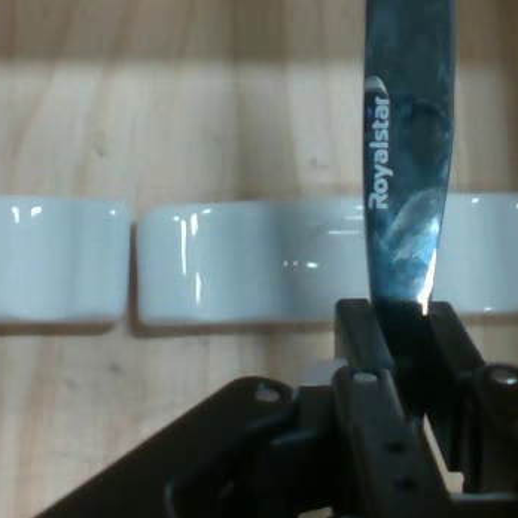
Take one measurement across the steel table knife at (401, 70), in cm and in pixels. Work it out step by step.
Real span ≈ 1.7 cm
Edge pixels: (364, 70), (454, 71)
Span in the image = √((454 - 364)² + (71 - 70)²) = 90 px
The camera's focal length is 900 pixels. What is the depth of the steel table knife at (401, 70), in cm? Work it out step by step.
Distance = focal length · real span / span in the image = 900 · 1.7 / 90 = 17.0 cm
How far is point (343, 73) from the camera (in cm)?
26.9
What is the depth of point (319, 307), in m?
0.242
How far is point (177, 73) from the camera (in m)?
0.265
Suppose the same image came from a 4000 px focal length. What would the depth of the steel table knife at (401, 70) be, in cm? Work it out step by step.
Distance = focal length · real span / span in the image = 4000 · 1.7 / 90 = 75.6 cm
